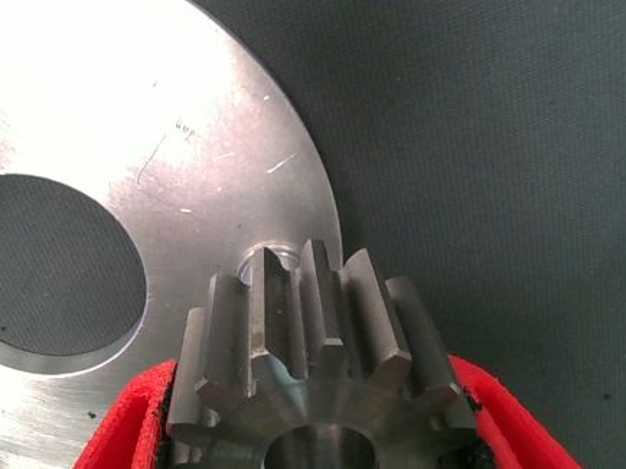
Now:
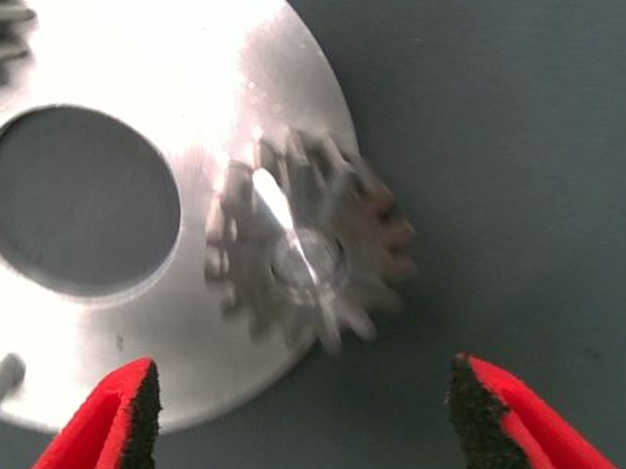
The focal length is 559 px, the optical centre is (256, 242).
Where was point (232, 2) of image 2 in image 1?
[185, 53]
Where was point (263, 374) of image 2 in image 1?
hidden
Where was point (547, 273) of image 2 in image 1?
[556, 320]
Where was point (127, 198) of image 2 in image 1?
[89, 266]
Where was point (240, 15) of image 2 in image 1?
[194, 67]
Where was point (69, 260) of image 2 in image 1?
[33, 332]
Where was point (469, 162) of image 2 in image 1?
[465, 209]
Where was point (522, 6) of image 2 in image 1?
[520, 36]
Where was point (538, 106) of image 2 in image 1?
[542, 144]
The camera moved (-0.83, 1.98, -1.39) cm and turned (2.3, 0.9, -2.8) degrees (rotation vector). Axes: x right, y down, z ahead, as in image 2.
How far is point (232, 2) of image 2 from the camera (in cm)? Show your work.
In image 1: (185, 53)
Lens distortion: small
Without the rotation = (185, 53) rotated by (-2.3, -0.9, 2.8) degrees = (186, 74)
Disparity in y = 74 - 2 = 72 px
Pixels from centre = 74 - 242 = -168 px
Depth = (focal length · move down - pixels from centre · move ahead) / disparity = (559 · 1.98 - (-168) · (-1.39)) / 72 = (1106.82 - 233.52) / 72 = 873.3 / 72 = 12.1 cm
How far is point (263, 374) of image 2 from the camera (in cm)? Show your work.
In image 1: hidden, so can't triangulate
Depth by eye ≈ 15.6 cm
